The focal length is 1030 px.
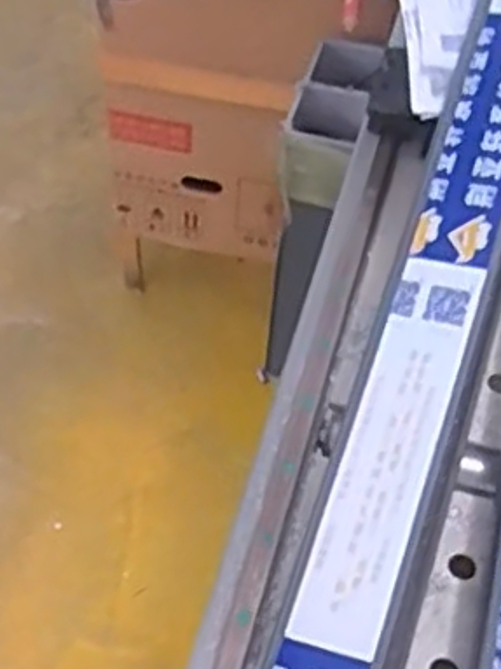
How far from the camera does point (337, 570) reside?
628 mm

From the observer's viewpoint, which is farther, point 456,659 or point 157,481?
point 157,481

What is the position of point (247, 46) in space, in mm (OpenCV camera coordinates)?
(-7, -394, 1464)

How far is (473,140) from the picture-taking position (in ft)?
2.58

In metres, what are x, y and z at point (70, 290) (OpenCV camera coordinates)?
(-0.334, -0.079, 1.907)

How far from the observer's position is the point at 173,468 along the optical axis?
5.495 feet

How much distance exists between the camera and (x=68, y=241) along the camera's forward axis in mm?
1972

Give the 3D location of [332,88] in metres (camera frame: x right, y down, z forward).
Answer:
(0.097, -0.295, 1.288)

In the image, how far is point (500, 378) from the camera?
821 mm

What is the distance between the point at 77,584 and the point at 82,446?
0.26 metres

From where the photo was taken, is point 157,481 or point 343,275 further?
point 157,481

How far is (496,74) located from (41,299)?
4.042 ft

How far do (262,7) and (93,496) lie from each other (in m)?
0.78

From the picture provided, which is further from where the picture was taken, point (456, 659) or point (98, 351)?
point (98, 351)

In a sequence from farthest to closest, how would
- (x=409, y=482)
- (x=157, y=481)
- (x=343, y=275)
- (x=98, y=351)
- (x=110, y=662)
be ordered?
(x=98, y=351)
(x=157, y=481)
(x=110, y=662)
(x=343, y=275)
(x=409, y=482)

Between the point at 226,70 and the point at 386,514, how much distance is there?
1.00 meters

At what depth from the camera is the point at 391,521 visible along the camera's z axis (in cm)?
63.9

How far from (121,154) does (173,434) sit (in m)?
0.46

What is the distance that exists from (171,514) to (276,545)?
3.075 ft

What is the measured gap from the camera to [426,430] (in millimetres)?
661

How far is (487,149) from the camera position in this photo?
0.78m

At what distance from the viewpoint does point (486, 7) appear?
863 millimetres

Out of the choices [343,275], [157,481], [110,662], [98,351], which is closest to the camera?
[343,275]
